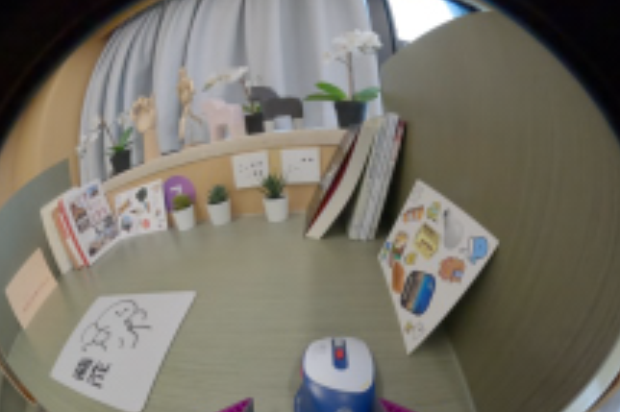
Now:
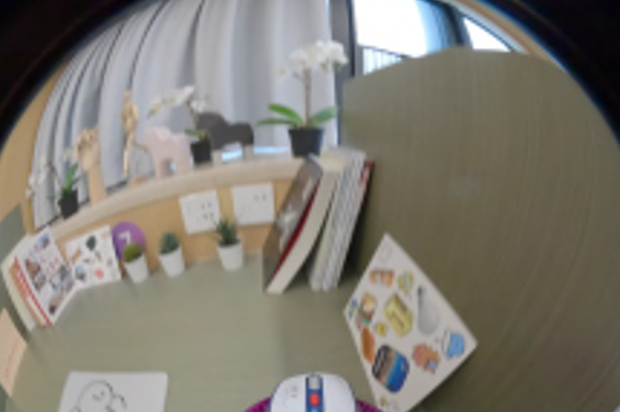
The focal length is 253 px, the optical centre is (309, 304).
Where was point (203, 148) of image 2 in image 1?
[255, 120]
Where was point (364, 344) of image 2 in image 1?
[394, 278]
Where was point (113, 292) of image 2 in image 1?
[157, 239]
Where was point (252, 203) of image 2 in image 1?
[299, 164]
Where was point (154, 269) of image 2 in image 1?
[201, 220]
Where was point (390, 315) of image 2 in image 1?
[419, 243]
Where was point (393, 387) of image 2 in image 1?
[419, 310]
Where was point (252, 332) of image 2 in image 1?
[286, 265]
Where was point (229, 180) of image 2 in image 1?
[278, 143]
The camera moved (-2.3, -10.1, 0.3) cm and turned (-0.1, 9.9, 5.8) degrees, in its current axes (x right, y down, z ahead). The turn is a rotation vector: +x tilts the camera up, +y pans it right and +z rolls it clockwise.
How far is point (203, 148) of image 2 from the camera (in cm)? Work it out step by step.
Same point in image 1: (255, 120)
Lens distortion: too large to triangulate
Estimated depth ≈ 56.5 cm
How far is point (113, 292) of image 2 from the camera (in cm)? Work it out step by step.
Same point in image 1: (157, 239)
Lens distortion: too large to triangulate
Estimated depth ≈ 48.1 cm
